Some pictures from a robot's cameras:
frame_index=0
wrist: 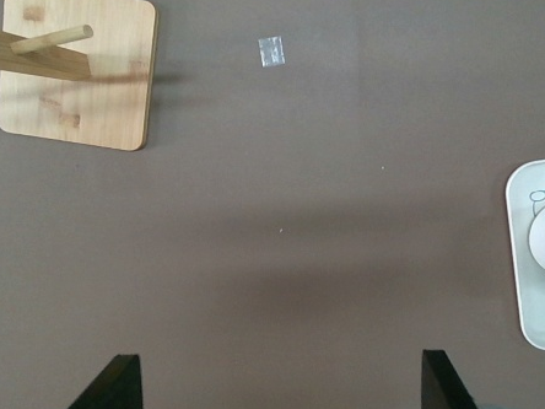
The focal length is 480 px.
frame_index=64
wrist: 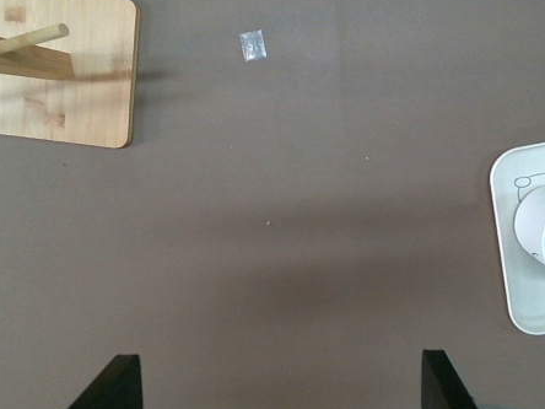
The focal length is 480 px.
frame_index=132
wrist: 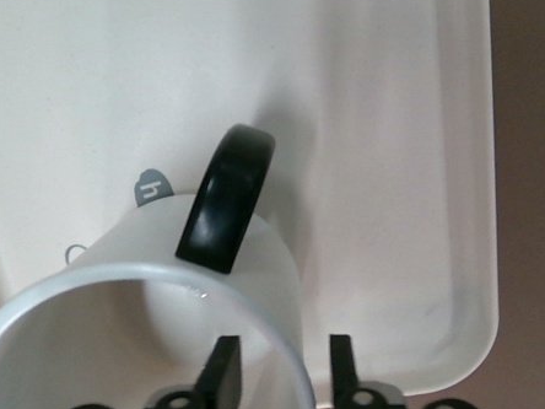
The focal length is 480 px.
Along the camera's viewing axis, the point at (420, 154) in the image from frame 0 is 0.51 metres out.
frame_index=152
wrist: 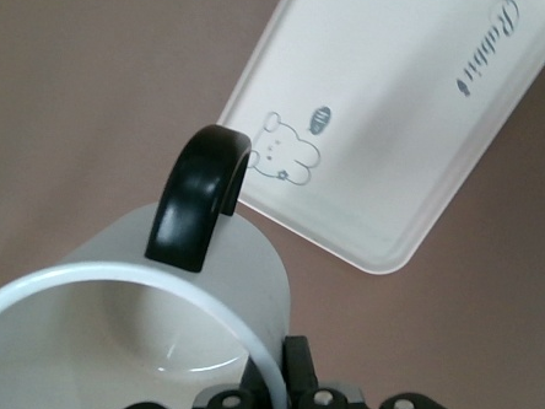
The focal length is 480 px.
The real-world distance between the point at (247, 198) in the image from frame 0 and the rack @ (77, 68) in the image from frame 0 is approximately 0.22 metres.
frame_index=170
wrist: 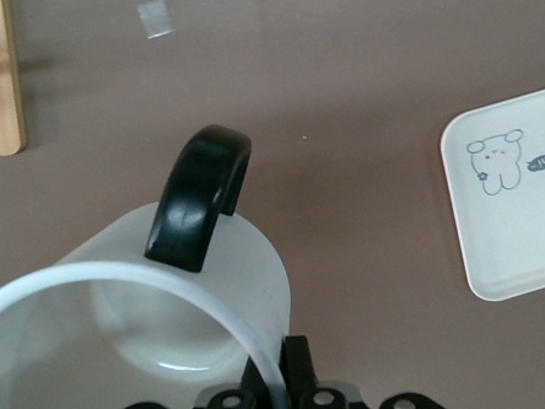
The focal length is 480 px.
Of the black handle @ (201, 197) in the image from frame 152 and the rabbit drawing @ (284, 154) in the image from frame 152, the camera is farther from the rabbit drawing.
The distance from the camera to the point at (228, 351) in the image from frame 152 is 0.22 metres.
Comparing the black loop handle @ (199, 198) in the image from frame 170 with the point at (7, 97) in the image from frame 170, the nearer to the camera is the black loop handle @ (199, 198) in the image from frame 170.
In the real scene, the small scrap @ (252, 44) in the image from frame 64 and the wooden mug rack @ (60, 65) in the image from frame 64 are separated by 0.20 metres, point to point.
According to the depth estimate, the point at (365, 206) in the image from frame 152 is 0.45 metres from the camera.
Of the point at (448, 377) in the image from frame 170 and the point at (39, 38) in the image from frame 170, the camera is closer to the point at (39, 38) in the image from frame 170.
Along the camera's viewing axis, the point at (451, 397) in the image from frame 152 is 0.50 metres out.
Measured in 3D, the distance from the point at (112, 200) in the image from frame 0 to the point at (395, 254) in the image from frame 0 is 0.33 metres.
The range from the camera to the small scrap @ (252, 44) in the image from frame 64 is 0.51 metres.
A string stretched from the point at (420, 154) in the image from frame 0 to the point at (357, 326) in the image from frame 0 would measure 0.21 metres.
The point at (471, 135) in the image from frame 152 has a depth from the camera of 0.42 metres.
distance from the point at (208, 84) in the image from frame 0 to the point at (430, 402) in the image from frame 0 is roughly 0.44 metres
